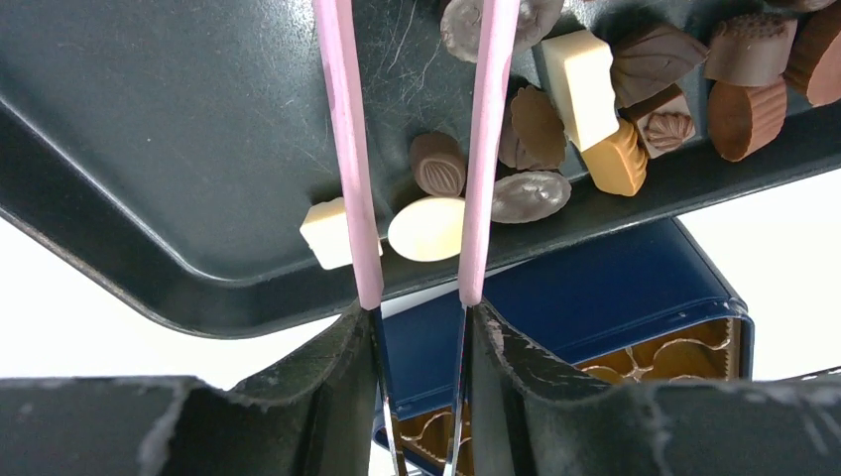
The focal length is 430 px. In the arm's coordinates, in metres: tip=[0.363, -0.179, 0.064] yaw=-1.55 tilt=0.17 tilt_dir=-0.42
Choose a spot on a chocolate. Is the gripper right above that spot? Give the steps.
Chocolate: pixel (658, 54)
Spot straight below the gripper: (415, 224)
Offset right in the image ~ 0.075 m
Offset up in the image ~ 0.068 m
Image right, in the arm's axes = (cos(yaw), sin(yaw)) = (cos(-1.55), sin(-1.55)) = (0.021, -1.000)
Image up, in the arm's axes = (-sin(yaw), cos(yaw)) = (1.000, 0.021)
Move = offset right * image right + offset up * image up = 0.075 * (0.021, -1.000) + 0.068 * (1.000, 0.021) = (0.070, -0.074) m
New position = tip + move = (0.363, -0.179) + (0.070, -0.074) = (0.433, -0.253) m
Length of the move = sqrt(0.070**2 + (-0.074)**2) = 0.102 m
Lined up (within 0.02 m)? 0.102 >= 0.02, so no
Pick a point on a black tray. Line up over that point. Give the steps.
Black tray: pixel (168, 154)
Spot straight below the gripper: (415, 224)
Offset right in the image ~ -0.092 m
Offset up in the image ~ 0.030 m
Image right, in the arm's axes = (cos(yaw), sin(yaw)) = (cos(-1.55), sin(-1.55)) = (0.021, -1.000)
Image up, in the arm's axes = (-sin(yaw), cos(yaw)) = (1.000, 0.021)
Move = offset right * image right + offset up * image up = -0.092 * (0.021, -1.000) + 0.030 * (1.000, 0.021) = (0.028, 0.093) m
New position = tip + move = (0.363, -0.179) + (0.028, 0.093) = (0.391, -0.086) m
Length of the move = sqrt(0.028**2 + 0.093**2) = 0.097 m
Already lined up (within 0.02 m)? 0.097 >= 0.02, so no
